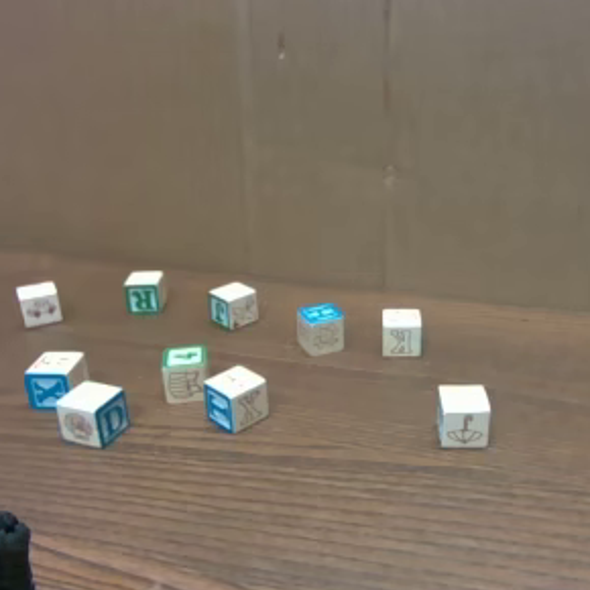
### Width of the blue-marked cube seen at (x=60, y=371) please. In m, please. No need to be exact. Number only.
0.04

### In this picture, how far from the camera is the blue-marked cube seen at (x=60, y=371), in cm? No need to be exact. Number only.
45

